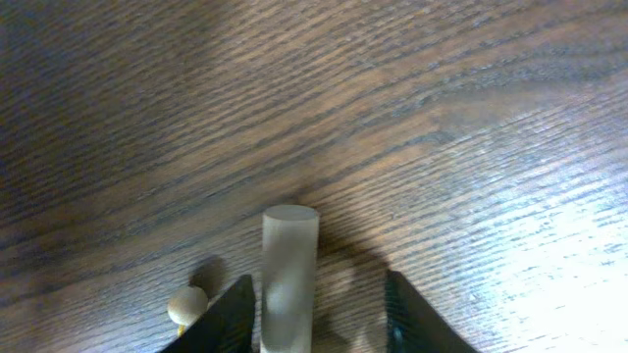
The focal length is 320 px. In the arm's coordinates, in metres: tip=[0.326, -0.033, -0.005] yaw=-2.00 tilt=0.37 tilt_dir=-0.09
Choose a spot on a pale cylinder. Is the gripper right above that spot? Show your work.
Pale cylinder: pixel (289, 275)
Going straight down, the gripper lands at: (310, 292)
Gap right in the picture ≈ -0.004 m
Gap up in the picture ≈ 0.009 m
Picture right, in the arm's axes = (cos(yaw), sin(yaw)) = (cos(-2.00), sin(-2.00)) = (-0.416, -0.909)
Picture up, in the arm's axes = (-sin(yaw), cos(yaw)) = (0.909, -0.416)
Move = gap right × picture right + gap up × picture up = -0.004 × (-0.416, -0.909) + 0.009 × (0.909, -0.416) = (0.010, 0.000) m
Goal = tip + move = (0.326, -0.033) + (0.010, 0.000) = (0.336, -0.033) m
Distance to move = √(0.010² + 0.000²) = 0.010 m
Lined up (within 0.02 m)? 0.010 < 0.02, so yes
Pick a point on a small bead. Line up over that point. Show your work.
Small bead: pixel (186, 304)
Going straight down, the gripper lands at: (310, 292)
Gap right in the picture ≈ -0.038 m
Gap up in the picture ≈ -0.005 m
Picture right, in the arm's axes = (cos(yaw), sin(yaw)) = (cos(-2.00), sin(-2.00)) = (-0.416, -0.909)
Picture up, in the arm's axes = (-sin(yaw), cos(yaw)) = (0.909, -0.416)
Move = gap right × picture right + gap up × picture up = -0.038 × (-0.416, -0.909) + (-0.005) × (0.909, -0.416) = (0.011, 0.037) m
Goal = tip + move = (0.326, -0.033) + (0.011, 0.037) = (0.337, 0.004) m
Distance to move = √(0.011² + 0.037²) = 0.039 m
Lined up before moving (within 0.02 m)? 0.039 ≥ 0.02, so no
